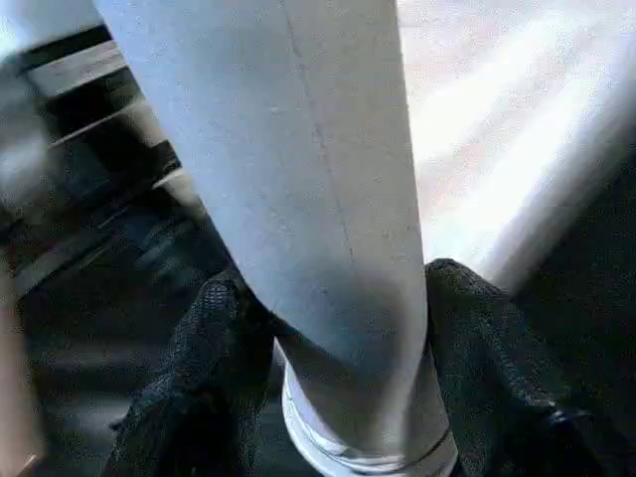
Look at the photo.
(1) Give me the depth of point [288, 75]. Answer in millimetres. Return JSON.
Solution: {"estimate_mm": 57}
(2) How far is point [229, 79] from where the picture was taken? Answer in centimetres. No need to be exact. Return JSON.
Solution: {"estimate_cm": 6}
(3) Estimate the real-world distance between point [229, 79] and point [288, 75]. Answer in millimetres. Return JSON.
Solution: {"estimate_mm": 9}
